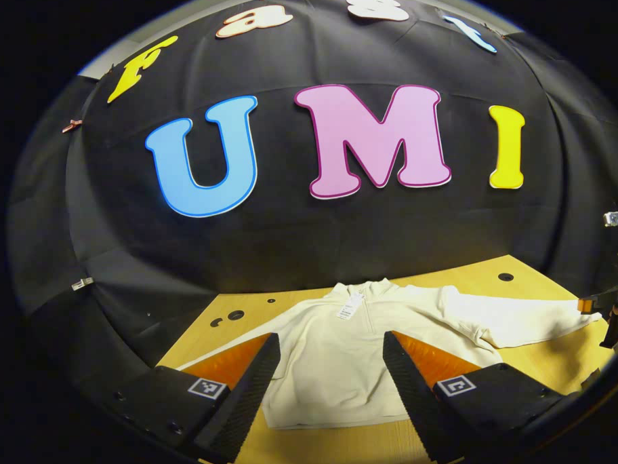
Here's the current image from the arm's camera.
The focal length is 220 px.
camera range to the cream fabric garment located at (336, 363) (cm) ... 33
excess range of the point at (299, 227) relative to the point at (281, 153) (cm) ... 9
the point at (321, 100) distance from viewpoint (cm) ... 39
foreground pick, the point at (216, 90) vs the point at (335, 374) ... point at (335, 374)
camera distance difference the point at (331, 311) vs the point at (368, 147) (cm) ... 7
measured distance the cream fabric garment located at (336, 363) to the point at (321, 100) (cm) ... 60
